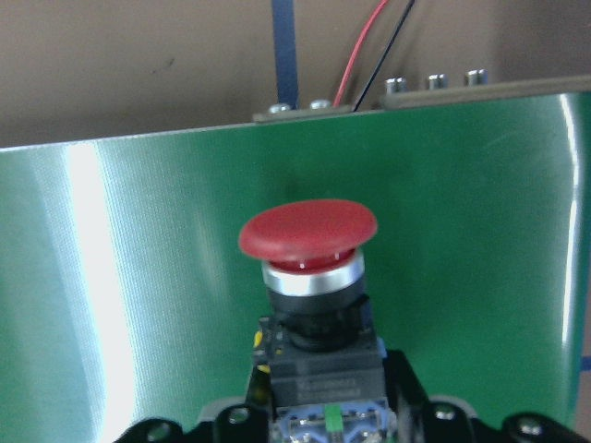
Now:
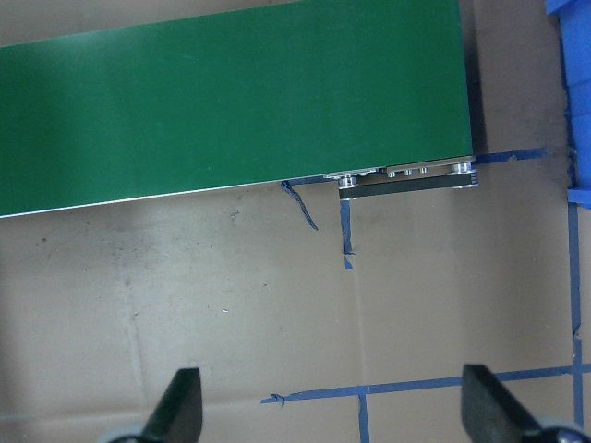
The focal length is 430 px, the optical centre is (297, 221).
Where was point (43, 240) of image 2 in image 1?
out of view
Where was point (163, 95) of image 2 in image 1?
out of view
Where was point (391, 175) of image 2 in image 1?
out of view
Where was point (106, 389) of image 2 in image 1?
out of view
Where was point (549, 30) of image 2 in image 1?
out of view
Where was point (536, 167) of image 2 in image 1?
out of view
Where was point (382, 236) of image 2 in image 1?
out of view
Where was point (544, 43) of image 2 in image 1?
out of view
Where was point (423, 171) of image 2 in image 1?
out of view
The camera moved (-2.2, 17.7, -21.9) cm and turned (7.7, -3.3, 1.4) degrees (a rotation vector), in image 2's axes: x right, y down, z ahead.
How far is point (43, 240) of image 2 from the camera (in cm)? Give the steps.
Match in image 1: out of view, so can't triangulate
Depth by eye ~ 46.8 cm
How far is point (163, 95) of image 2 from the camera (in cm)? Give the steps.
Match in image 1: out of view, so can't triangulate
Depth by eye ~ 38.3 cm
